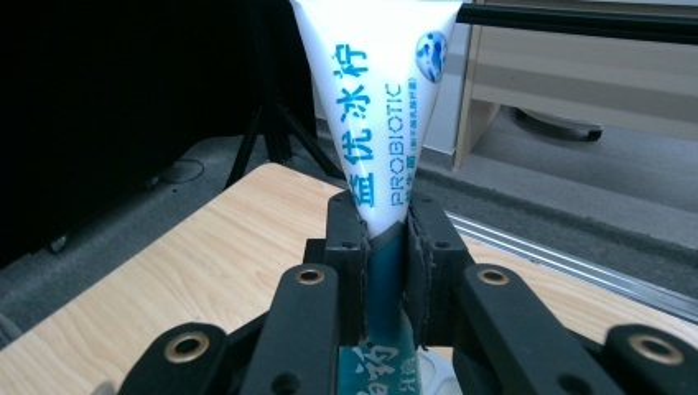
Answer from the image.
- measured depth of point 466,190: 1.45 meters.
- shallower of the white-and-teal toothpaste tube at 379,124 and point 58,181: The white-and-teal toothpaste tube at 379,124.
- point 262,102 observed depth: 1.47 meters.
- depth reading for point 623,132: 1.67 meters.
